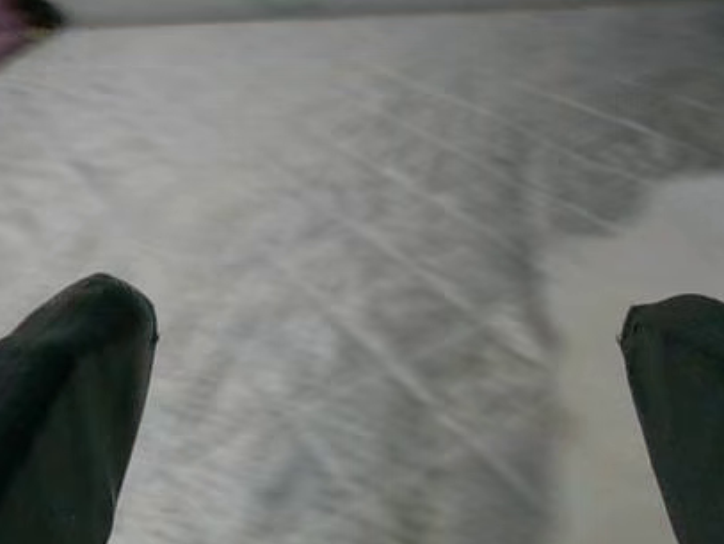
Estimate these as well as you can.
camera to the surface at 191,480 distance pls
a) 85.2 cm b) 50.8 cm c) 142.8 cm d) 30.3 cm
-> b
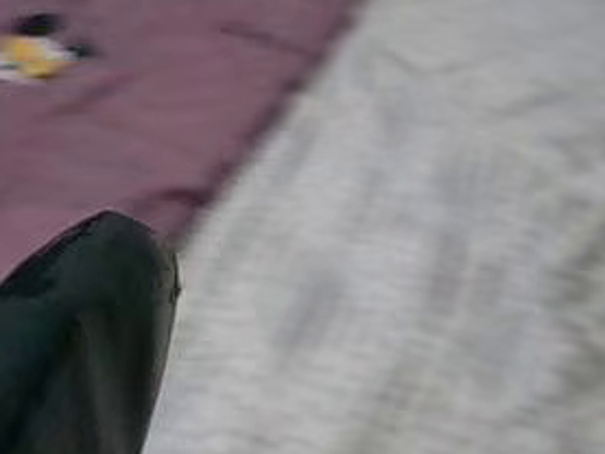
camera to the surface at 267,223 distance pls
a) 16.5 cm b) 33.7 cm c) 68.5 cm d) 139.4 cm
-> c
